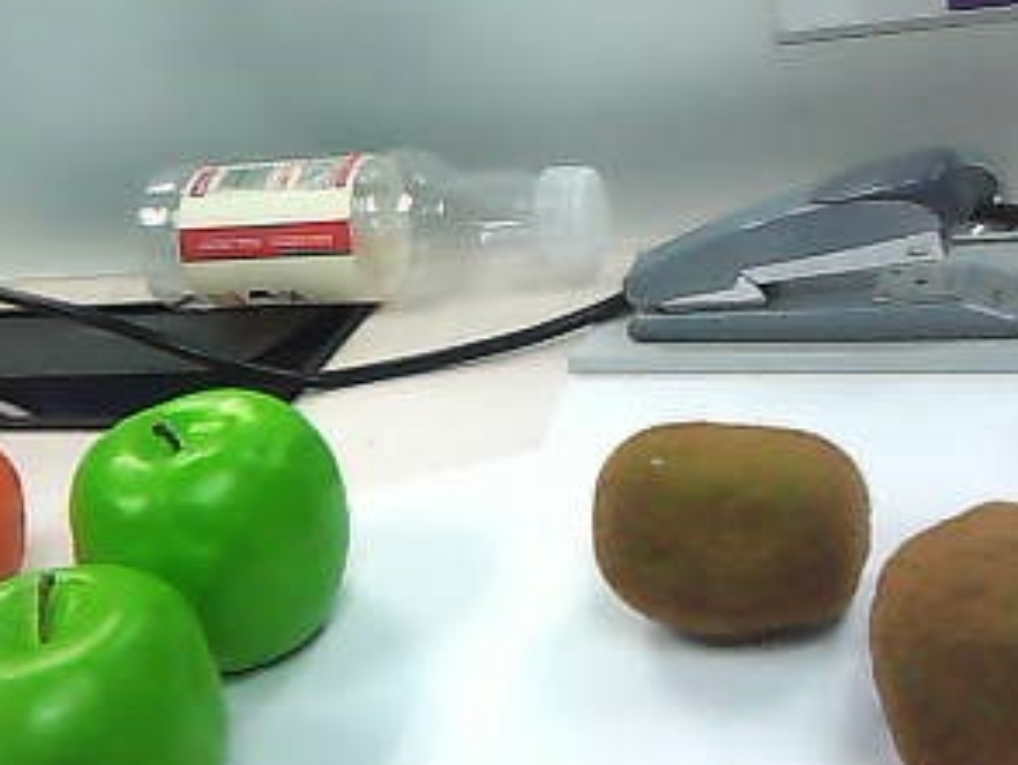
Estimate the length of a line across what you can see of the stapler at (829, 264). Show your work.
Actual size ≈ 5.4 cm
Opposite edges: (827, 181), (832, 340)
Size in the image = √((832 − 827)² + (340 − 181)²) = 159 px
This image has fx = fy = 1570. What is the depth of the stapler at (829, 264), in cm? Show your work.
Depth = focal length × actual size / size in the image = 1570 × 5.4 / 159 = 53.3 cm
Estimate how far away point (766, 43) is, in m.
0.595
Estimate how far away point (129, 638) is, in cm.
37.5
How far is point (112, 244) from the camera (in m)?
0.788
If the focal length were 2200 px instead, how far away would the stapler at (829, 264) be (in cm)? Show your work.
Depth = focal length × actual size / size in the image = 2200 × 5.4 / 159 = 74.7 cm
